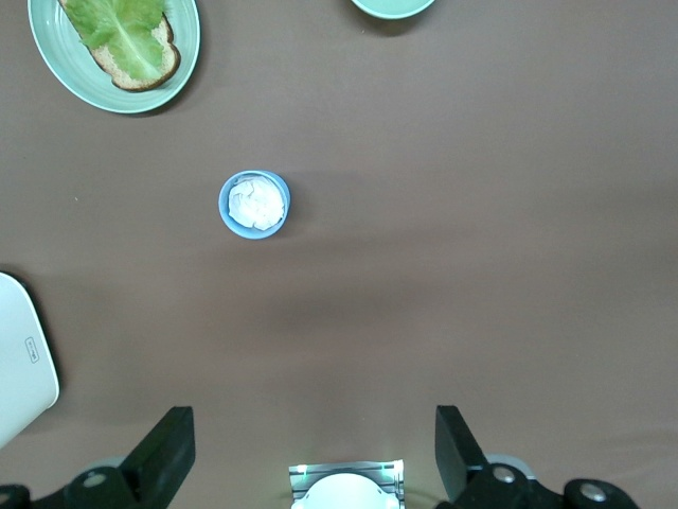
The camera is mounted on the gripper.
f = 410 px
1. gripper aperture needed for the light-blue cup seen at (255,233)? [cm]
Around 8.1 centimetres, I'd say.
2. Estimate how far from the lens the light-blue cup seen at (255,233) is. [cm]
Roughly 48.4 centimetres.
